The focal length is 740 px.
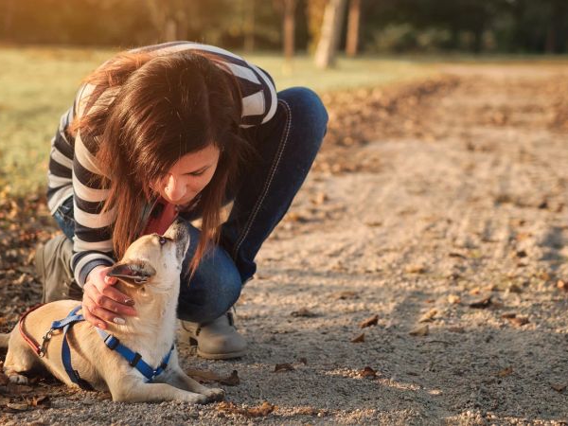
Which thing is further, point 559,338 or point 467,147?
point 467,147

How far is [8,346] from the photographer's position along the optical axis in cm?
377

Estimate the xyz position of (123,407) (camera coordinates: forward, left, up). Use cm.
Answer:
(326, 70, -85)

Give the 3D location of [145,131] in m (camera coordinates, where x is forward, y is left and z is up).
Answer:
(2.84, 0.53, 0.31)

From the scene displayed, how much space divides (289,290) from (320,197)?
2.78 m

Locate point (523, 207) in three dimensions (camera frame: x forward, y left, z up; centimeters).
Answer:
(734, -237, 5)

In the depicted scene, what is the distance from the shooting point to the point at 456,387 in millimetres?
3609

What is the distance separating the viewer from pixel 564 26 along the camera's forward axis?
58.3 meters

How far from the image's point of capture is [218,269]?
3775mm

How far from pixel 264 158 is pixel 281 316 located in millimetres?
1122

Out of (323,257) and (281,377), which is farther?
(323,257)

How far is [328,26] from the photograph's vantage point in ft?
101

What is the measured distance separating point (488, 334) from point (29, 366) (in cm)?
251

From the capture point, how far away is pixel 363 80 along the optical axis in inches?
886

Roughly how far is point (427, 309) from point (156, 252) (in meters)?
2.15

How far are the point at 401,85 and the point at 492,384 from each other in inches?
727

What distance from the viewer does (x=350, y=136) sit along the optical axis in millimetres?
11540

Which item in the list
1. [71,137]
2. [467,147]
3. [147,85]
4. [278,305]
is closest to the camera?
[147,85]

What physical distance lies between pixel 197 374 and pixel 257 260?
2.06 metres

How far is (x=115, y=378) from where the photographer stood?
3.25 metres

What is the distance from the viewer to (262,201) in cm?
407

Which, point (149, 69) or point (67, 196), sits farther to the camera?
point (67, 196)

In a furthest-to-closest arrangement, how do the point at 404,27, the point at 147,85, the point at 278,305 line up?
the point at 404,27 > the point at 278,305 > the point at 147,85
